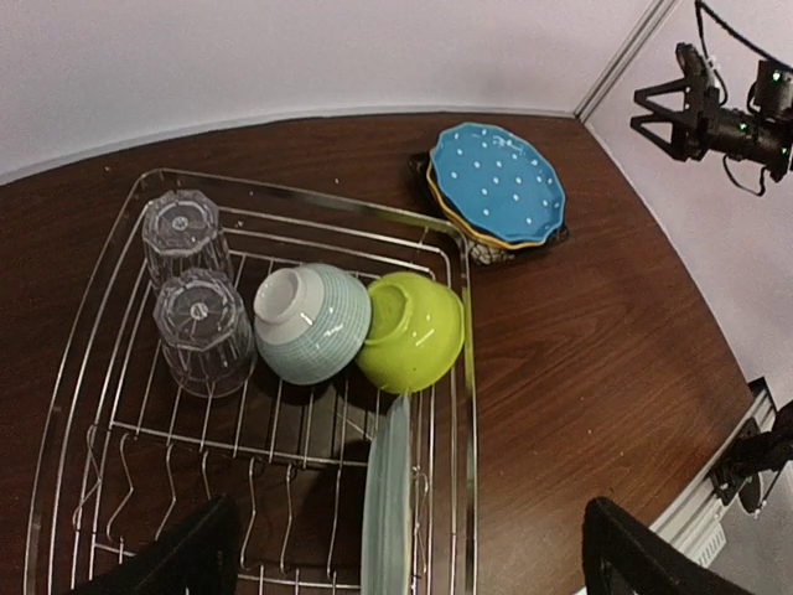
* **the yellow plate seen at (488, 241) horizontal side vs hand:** right
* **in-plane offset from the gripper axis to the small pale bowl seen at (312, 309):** 7.6 cm left / 4.4 cm down
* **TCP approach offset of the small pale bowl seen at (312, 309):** 22.6 cm
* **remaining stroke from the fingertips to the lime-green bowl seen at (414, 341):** 22.7 cm
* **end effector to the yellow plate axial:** 41.5 cm
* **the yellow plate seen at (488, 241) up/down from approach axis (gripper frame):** 3.9 cm down
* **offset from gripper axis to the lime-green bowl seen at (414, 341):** 0.2 cm right / 7.2 cm down
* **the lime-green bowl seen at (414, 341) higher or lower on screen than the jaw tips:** higher
